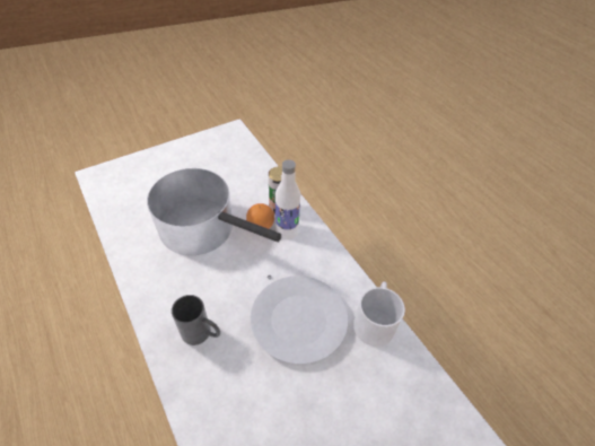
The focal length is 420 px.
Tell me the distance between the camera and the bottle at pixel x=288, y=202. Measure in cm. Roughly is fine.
98

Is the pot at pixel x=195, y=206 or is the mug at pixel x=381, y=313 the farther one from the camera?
pot

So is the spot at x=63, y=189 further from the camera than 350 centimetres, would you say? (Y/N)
N.

